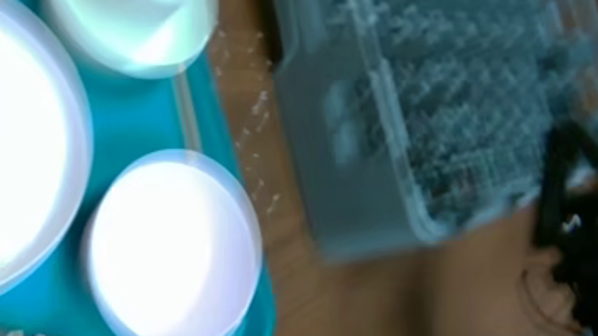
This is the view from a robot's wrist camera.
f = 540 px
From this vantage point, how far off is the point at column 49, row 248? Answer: ~293 mm.
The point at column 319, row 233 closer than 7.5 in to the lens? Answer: No.
